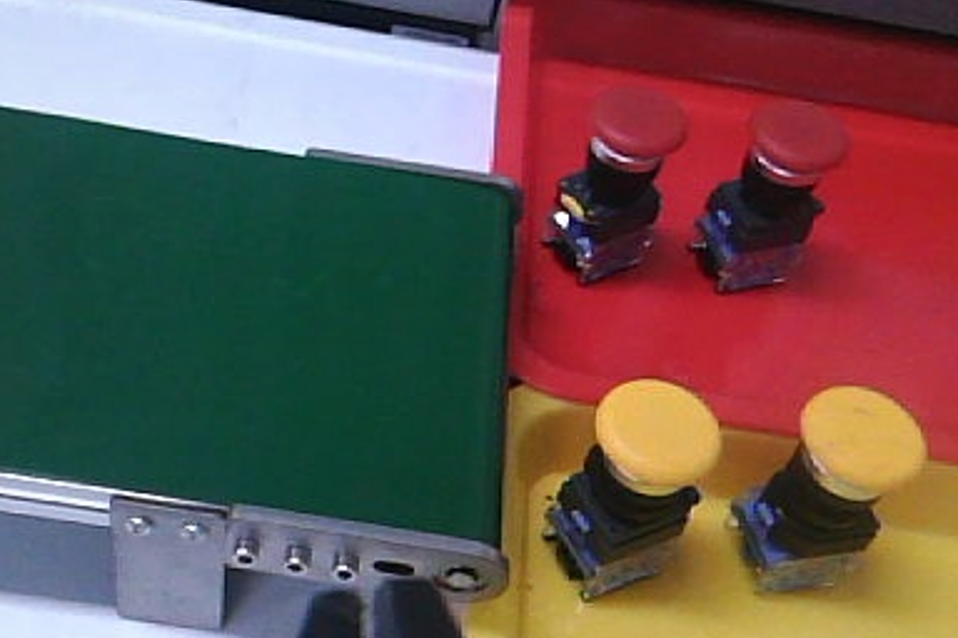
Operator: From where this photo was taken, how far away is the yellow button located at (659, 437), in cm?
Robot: I'd say 36.1 cm.
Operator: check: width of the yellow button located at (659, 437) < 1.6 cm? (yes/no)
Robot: no
